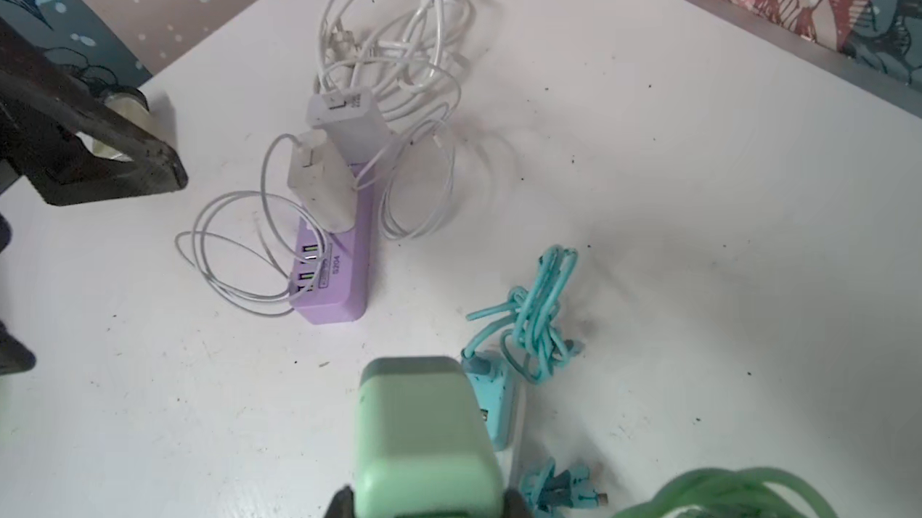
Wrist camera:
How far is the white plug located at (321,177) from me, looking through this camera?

Approximately 325 mm

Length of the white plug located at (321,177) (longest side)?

Approximately 69 mm

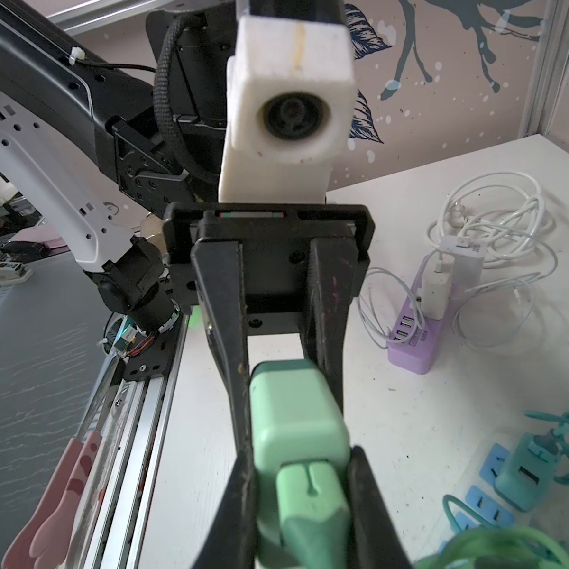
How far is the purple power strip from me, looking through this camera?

Approximately 360 mm

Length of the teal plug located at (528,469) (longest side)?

Approximately 58 mm

